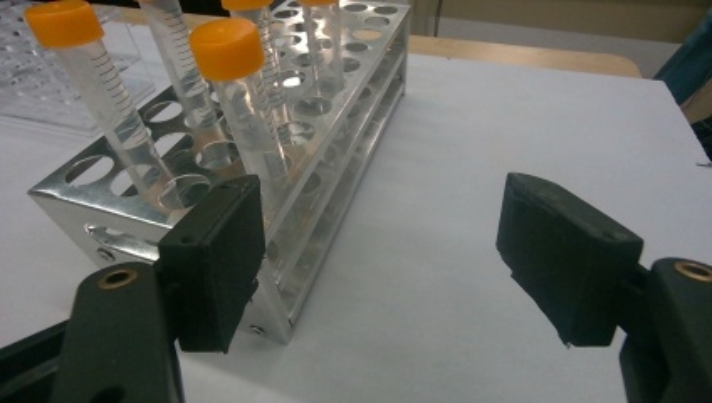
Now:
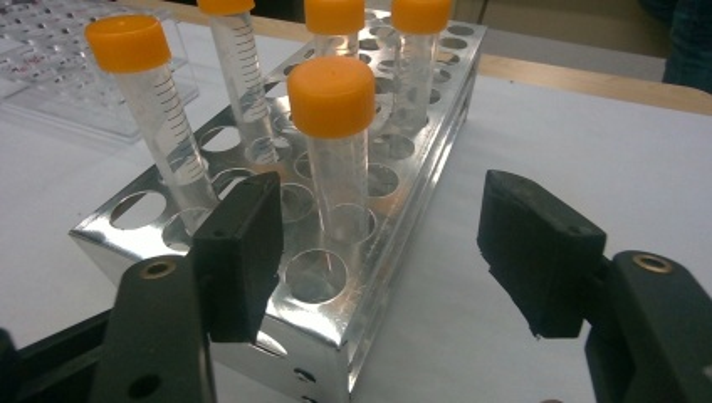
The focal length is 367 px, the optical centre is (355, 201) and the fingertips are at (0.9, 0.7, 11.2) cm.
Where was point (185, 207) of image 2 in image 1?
[130, 165]
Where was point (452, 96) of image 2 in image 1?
[371, 64]
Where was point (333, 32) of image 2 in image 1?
[244, 7]
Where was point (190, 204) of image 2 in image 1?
[134, 162]
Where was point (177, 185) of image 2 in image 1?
[123, 149]
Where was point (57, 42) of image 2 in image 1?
[9, 43]
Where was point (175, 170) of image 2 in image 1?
[123, 140]
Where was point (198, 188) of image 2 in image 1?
[142, 151]
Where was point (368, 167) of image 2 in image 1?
[288, 121]
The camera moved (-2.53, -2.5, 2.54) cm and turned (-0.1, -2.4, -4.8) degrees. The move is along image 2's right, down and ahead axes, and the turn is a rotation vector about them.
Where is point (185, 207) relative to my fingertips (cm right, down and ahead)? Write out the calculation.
Match in image 1: (130, 165)
Lens distortion: small
Corrected for the turn = (130, 165) rotated by (0.1, 2.4, 4.8) degrees = (154, 148)
Disparity in y = 148 − 207 = -59 px
Pixels from centre = 148 − 201 = -53 px
Depth = (focal length × move down − pixels from centre × move ahead) / disparity = (367 × (-2.5) − (-53) × 2.54) / (-59) = (-917.5 − (-134.62)) / (-59) = -782.88 / (-59) = 13.3 cm
Right of the camera = (x − centre x) × depth / focal length = (185 − 355) × 13.3 / 367 = -6.2 cm
Down from the camera = (y − centre y) × depth / focal length = (207 − 201) × 13.3 / 367 = 0.2 cm
Offset = (right, down, depth) − fingertips = (-6.2, 0.2, 13.3) − (0.9, 0.7, 11.2) = (-7.1, -0.5, 2.1) cm
Between the fingers? no
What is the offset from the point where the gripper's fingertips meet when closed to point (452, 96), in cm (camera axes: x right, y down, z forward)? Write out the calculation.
Match in image 1: (371, 64)
Lens distortion: small
Corrected for the turn = (371, 64) rotated by (0.1, 2.4, 4.8) degrees = (398, 65)
Disparity in x = 398 − 452 = -54 px
Pixels from centre = 398 − 355 = 43 px
Depth = (focal length × move right − pixels from centre × move ahead) / disparity = (367 × (-2.53) − 43 × 2.54) / (-54) = (-928.51 − 109.22) / (-54) = -1037.73 / (-54) = 19.2 cm
Right of the camera = (x − centre x) × depth / focal length = (452 − 355) × 19.2 / 367 = 5.1 cm
Down from the camera = (y − centre y) × depth / focal length = (96 − 201) × 19.2 / 367 = -5.5 cm
Offset = (right, down, depth) − fingertips = (5.1, -5.5, 19.2) − (0.9, 0.7, 11.2) = (4.2, -6.2, 8.0) cm
Between the fingers? no
